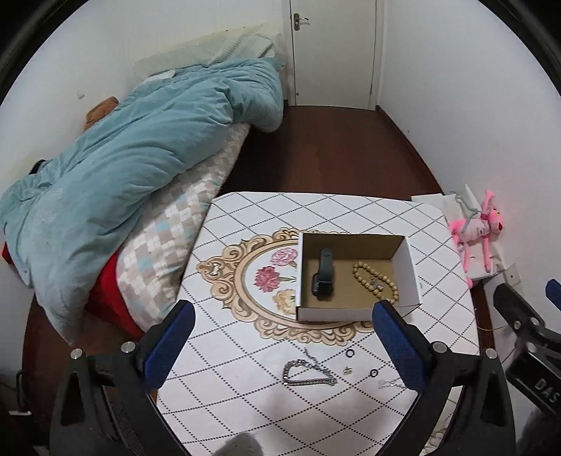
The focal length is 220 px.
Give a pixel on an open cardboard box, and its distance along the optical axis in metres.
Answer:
(410,277), 0.285 metres

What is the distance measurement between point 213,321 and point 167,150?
1.219 feet

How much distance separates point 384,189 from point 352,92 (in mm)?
1346

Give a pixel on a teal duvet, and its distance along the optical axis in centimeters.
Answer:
[115,175], 31.6 centimeters

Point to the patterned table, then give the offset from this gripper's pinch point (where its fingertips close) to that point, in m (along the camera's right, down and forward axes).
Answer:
(245, 365), offset (-0.055, 0.154, 0.148)

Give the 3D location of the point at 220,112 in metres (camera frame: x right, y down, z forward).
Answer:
(-0.177, -0.357, 0.516)

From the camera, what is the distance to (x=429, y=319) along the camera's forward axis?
0.957ft

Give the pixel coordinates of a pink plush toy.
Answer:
(477, 232)

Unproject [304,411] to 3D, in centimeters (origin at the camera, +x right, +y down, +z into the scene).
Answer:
(3.2, 24.6, 23.1)

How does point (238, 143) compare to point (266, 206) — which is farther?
point (238, 143)

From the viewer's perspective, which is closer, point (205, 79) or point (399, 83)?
point (205, 79)

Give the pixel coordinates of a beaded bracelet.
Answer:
[377,282]

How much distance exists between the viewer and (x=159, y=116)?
1.439ft

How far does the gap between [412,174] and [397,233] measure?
1127 millimetres

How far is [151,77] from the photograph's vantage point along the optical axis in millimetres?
1359

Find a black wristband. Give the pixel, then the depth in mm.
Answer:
[323, 275], 307 mm

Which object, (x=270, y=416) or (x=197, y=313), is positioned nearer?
(x=270, y=416)

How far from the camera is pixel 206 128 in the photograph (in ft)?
1.55

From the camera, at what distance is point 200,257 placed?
394 millimetres

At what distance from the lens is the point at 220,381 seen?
0.26 metres

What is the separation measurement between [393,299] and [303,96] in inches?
86.30

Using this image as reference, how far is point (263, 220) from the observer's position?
0.44 metres

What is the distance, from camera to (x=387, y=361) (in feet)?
0.86
